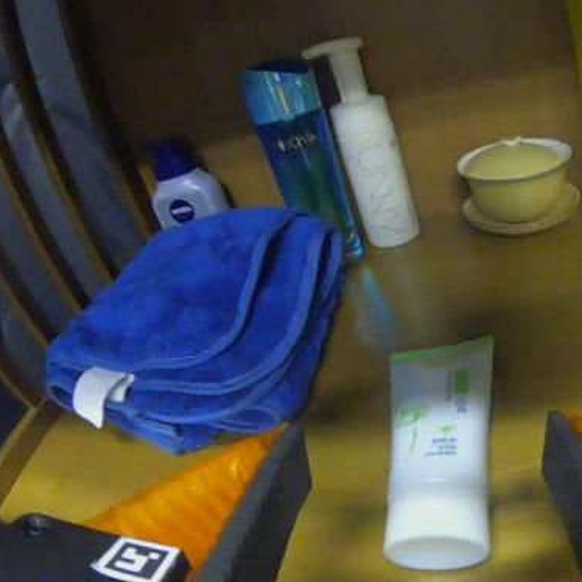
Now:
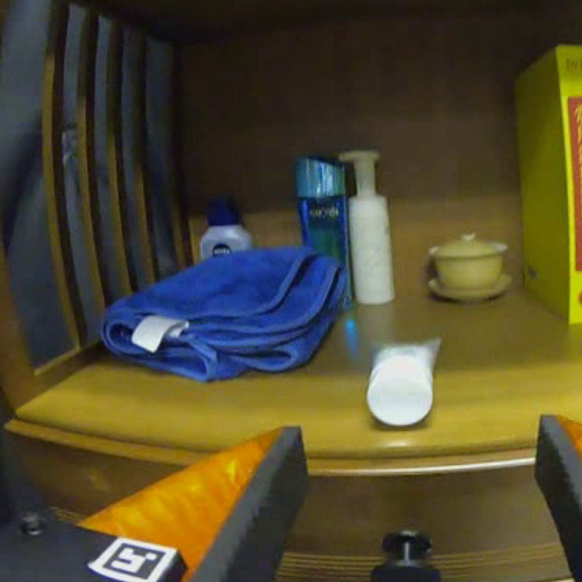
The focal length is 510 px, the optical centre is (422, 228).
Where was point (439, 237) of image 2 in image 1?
[468, 139]
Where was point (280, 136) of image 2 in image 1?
[222, 40]
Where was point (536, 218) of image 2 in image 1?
out of view
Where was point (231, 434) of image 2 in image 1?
out of view
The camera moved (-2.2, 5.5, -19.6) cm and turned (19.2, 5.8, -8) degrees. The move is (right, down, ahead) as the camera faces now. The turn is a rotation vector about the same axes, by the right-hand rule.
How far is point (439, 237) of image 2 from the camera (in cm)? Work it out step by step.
In image 1: (468, 139)
Lens distortion: too large to triangulate
Estimated depth: about 63.1 cm
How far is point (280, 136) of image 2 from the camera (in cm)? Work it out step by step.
In image 1: (222, 40)
Lens distortion: too large to triangulate
Estimated depth: about 61.5 cm
